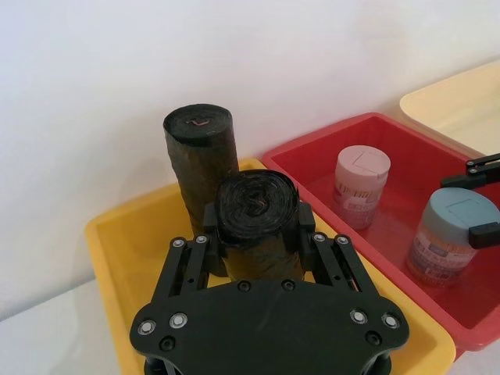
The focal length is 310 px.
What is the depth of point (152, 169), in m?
0.285
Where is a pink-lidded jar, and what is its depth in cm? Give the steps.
Pixel: (363, 166)
Endpoints: (335, 180), (381, 192)
Span in pixels = √((381 − 335)² + (192 − 180)²) = 48 px
Real span ≈ 4.6 cm
Distance from the camera = focal length × real span / span in pixels = 310 × 4.6 / 48 = 29.7 cm
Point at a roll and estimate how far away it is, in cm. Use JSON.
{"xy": [198, 129], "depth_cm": 20.6}
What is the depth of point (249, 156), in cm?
33.7
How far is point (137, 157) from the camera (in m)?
0.268
